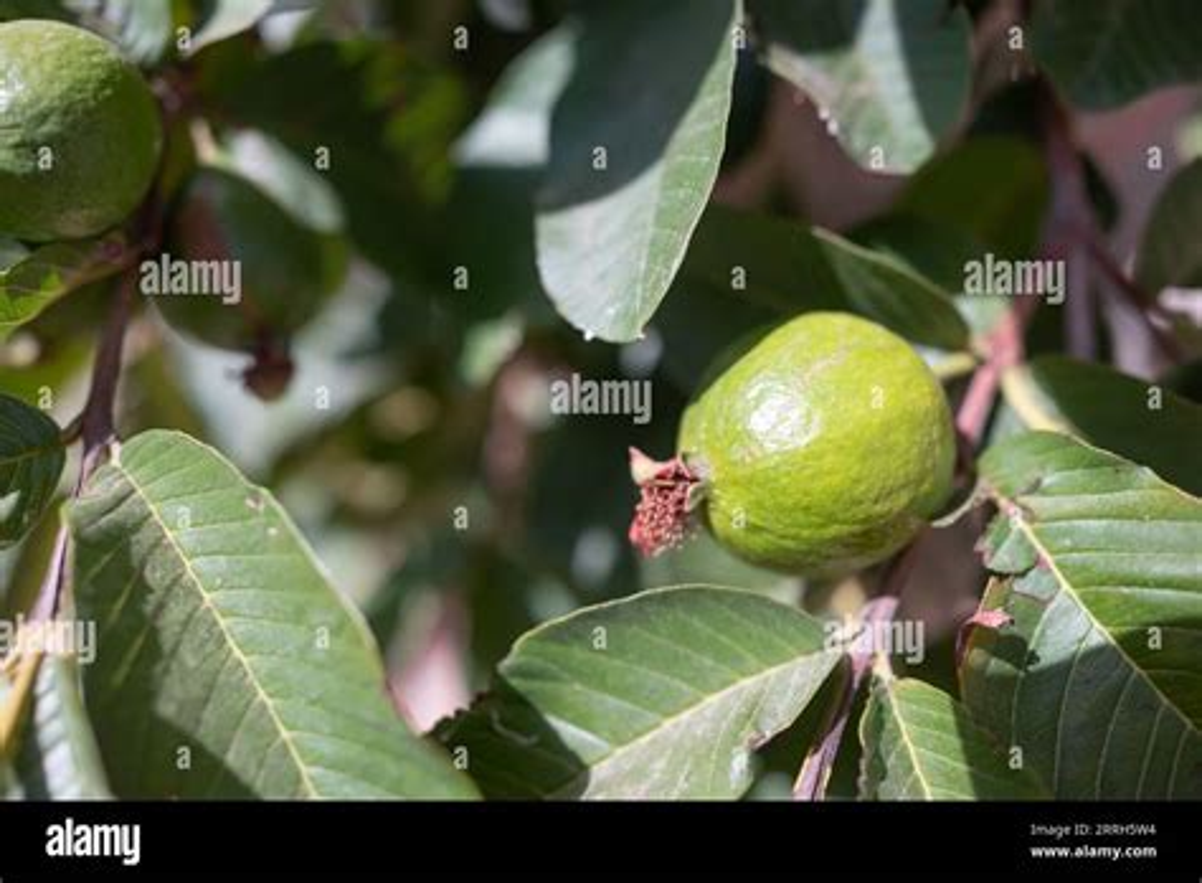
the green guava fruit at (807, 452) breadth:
1.8in.
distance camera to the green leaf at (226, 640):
16.5in.
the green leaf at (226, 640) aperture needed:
1.9in.
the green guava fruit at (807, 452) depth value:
17.5in.
